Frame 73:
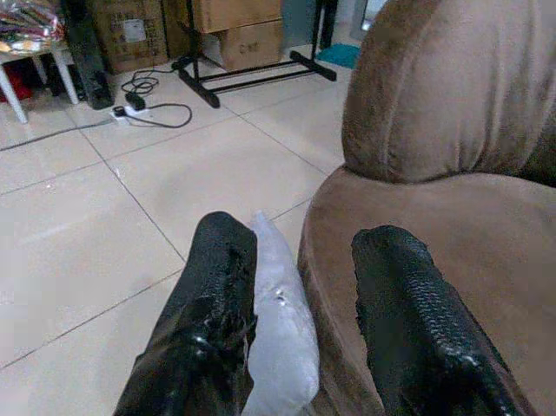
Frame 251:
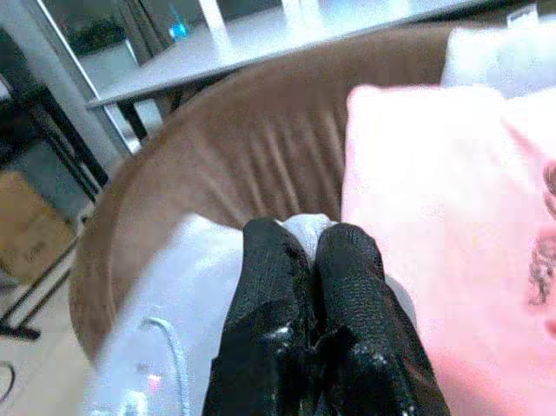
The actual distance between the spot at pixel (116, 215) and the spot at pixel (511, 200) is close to 48 cm.
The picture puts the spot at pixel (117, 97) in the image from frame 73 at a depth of 148 cm.
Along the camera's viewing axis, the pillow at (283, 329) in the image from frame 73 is 37 cm out.
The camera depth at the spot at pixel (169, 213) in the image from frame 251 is 54 cm.
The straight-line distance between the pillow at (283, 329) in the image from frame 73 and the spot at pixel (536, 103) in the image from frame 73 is 50 cm.
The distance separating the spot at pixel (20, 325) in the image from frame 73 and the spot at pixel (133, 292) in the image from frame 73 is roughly 23 cm.
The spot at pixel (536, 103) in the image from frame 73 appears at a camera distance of 53 cm.
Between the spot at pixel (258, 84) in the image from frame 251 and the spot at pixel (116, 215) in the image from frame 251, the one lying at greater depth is the spot at pixel (258, 84) in the image from frame 251.
